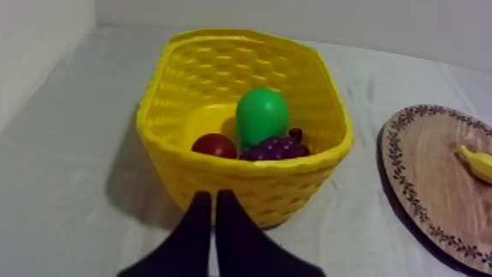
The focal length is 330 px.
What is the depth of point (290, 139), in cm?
32.3
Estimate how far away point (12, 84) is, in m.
0.416
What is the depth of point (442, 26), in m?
0.550
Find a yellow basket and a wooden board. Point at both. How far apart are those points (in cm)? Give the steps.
Yellow basket: pixel (219, 62), depth: about 41.1 cm
Wooden board: pixel (443, 197), depth: about 30.9 cm
Gap across the image: about 31.2 cm
Depth gap = 41.1 - 30.9 = 10.2 cm
Distance = sqrt(gap across the image^2 + depth gap^2) = sqrt(31.2^2 + 10.2^2) = 32.8 cm
